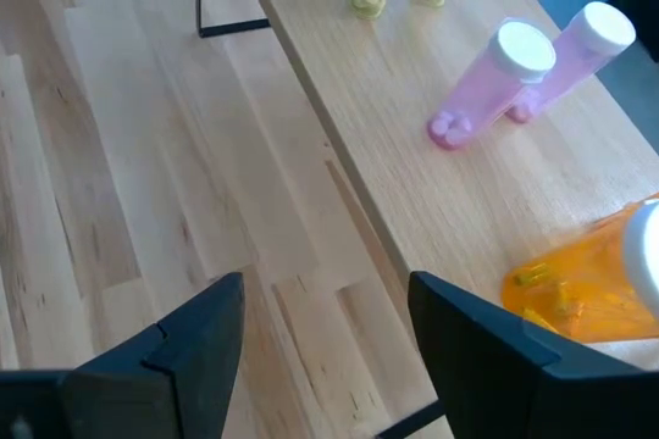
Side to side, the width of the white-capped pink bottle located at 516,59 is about 2.5 cm.
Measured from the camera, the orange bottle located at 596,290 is 15.2 cm away.
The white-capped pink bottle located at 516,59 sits 15.4 cm from the camera.
